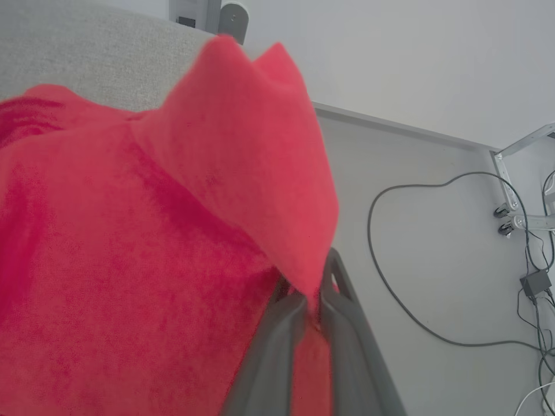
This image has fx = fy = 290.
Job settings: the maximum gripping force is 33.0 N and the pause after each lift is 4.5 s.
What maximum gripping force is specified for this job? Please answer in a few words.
33.0 N
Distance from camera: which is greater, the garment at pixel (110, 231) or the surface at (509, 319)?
The surface at (509, 319).
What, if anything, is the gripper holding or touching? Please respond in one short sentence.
The gripper is holding a piece of red fabric.
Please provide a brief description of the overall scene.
A gripper with dark jaws is in the foreground with a large piece of soft red fabric, which fills much of the left side of the view. Behind it are a grey textured surface, a pale floor and a white wall. On the right, dark cables lie near a metal frame with small wheels.
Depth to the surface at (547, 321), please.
0.454 m.
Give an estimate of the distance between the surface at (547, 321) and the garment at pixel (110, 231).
0.673 m.
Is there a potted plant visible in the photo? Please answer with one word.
No
